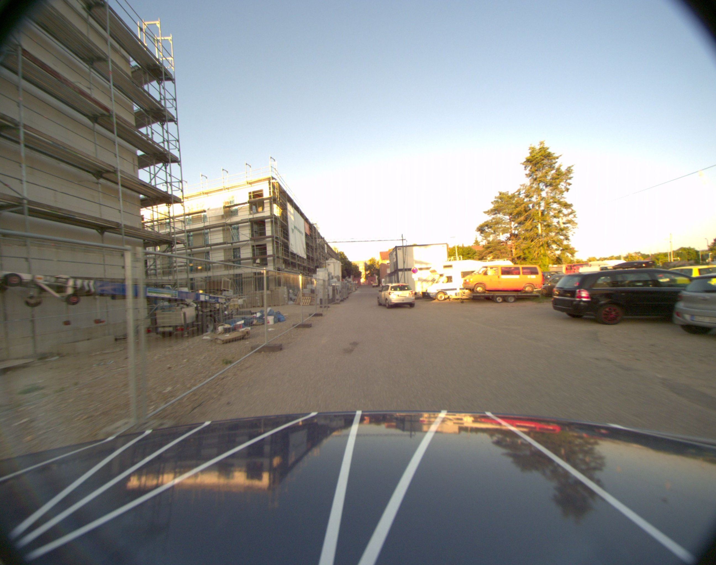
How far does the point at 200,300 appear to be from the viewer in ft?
33.2

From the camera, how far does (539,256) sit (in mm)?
35124

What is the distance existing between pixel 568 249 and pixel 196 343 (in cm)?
4249

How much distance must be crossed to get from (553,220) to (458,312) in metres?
29.5

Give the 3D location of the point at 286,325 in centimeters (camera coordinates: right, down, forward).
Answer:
(-315, 172, 1088)

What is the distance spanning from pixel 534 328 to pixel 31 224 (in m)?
15.8

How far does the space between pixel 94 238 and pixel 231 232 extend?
66.0 feet

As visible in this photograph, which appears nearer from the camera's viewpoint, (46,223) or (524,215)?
(46,223)

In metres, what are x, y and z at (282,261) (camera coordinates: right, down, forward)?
(-9.31, -2.86, 30.54)

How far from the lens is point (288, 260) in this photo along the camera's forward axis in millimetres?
29383

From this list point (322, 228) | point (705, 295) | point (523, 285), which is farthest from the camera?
point (322, 228)

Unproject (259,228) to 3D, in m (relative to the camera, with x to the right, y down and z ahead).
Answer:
(-11.51, -6.62, 29.06)

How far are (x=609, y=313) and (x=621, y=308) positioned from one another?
0.33 m

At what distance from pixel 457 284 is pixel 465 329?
11131 millimetres

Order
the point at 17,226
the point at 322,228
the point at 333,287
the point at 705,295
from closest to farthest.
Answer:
1. the point at 705,295
2. the point at 17,226
3. the point at 333,287
4. the point at 322,228

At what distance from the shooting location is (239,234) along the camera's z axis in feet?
92.1

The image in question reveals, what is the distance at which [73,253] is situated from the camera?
336 inches

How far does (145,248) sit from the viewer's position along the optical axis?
40.3 feet

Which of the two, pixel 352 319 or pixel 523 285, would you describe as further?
pixel 523 285

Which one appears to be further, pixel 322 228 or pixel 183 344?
pixel 322 228

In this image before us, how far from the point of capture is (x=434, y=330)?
853 cm

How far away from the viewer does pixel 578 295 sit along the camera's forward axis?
7627 mm

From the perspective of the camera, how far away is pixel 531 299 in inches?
672
